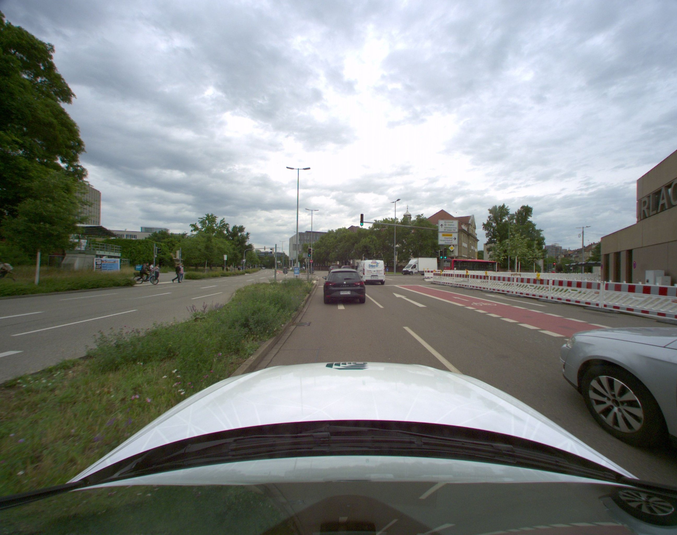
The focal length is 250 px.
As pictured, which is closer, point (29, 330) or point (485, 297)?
point (29, 330)

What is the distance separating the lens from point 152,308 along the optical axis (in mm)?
8892

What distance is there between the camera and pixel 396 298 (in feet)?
39.2

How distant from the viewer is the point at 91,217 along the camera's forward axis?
1516 cm

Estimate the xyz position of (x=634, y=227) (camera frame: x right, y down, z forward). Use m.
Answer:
(20.65, -2.69, 17.98)

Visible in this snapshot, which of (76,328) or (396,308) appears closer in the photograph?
(76,328)

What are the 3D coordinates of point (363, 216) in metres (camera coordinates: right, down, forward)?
(1.86, -4.55, 23.75)

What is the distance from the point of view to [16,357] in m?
4.07

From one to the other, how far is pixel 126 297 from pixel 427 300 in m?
15.2

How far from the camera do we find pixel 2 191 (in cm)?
1516

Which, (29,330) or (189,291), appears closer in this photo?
(29,330)

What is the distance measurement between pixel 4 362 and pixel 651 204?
2736cm

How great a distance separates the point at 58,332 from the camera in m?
5.65

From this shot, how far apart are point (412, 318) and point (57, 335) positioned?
845 cm

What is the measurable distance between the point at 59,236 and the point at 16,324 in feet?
34.9

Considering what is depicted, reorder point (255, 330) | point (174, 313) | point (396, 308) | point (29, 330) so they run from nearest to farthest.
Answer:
point (255, 330)
point (29, 330)
point (174, 313)
point (396, 308)

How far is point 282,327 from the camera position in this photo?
5.60 m

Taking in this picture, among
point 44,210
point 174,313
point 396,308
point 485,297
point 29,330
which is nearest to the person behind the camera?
point 29,330

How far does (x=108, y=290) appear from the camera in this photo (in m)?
17.0

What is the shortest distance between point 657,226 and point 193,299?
25.8m

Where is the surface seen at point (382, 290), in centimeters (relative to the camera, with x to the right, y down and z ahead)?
(250, 154, 1616)

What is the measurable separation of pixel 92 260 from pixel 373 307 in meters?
33.4

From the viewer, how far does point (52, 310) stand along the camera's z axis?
8.96 metres
